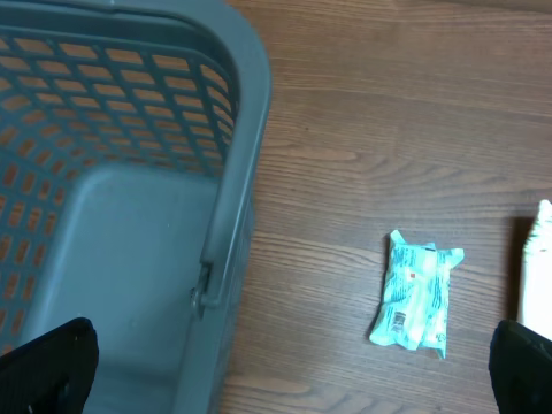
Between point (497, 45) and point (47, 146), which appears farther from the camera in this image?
point (497, 45)

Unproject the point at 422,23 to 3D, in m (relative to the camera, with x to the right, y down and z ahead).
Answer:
(0.208, -0.261, 0.521)

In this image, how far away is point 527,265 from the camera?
0.397 m

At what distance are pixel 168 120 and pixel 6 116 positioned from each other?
0.151 meters

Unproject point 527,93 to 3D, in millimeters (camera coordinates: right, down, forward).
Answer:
(333, -150, 479)

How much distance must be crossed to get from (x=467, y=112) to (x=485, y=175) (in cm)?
8.9

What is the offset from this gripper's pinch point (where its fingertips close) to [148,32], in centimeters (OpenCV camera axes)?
(-8.1, -14.3, 13.9)

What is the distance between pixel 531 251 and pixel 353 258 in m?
0.194

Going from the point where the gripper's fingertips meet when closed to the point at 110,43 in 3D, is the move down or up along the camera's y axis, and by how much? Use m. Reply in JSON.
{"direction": "up", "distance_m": 0.143}

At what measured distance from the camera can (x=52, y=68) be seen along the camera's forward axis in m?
0.297

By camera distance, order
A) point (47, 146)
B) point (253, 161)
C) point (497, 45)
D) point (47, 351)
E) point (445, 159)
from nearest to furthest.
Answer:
point (47, 351), point (253, 161), point (47, 146), point (445, 159), point (497, 45)

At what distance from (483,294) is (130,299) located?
0.406 m

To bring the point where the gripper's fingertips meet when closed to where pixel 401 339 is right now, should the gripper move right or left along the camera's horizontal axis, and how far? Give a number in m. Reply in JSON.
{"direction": "right", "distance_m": 0.132}

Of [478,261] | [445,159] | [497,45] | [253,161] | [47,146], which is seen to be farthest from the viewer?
[497,45]

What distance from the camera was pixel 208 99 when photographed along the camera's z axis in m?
0.288

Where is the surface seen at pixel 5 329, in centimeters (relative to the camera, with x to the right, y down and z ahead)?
(-28.2, 12.8, 39.5)

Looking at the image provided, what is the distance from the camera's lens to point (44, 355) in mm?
76

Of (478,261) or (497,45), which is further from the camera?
(497,45)

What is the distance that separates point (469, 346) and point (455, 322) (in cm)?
2.9

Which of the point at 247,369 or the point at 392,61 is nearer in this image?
the point at 247,369

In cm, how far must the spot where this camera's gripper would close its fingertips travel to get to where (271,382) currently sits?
36.2

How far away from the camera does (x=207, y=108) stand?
0.994 feet

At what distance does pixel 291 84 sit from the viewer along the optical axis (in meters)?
0.513

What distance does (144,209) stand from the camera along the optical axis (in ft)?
1.496

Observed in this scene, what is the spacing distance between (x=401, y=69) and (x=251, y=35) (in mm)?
362

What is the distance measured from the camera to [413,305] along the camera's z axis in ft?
1.302

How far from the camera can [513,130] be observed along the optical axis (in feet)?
1.534
